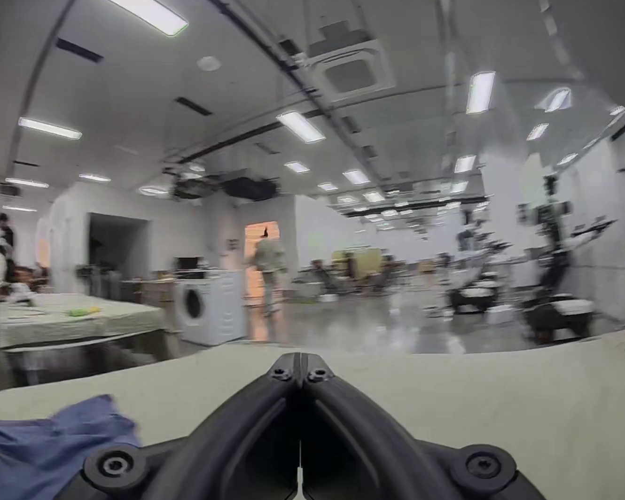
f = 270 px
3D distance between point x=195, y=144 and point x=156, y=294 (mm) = 5531
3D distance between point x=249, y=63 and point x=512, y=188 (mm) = 6343
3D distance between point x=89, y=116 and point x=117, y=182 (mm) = 2002
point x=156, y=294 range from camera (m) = 3.447
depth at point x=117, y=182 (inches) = 229.2
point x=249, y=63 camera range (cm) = 463.9
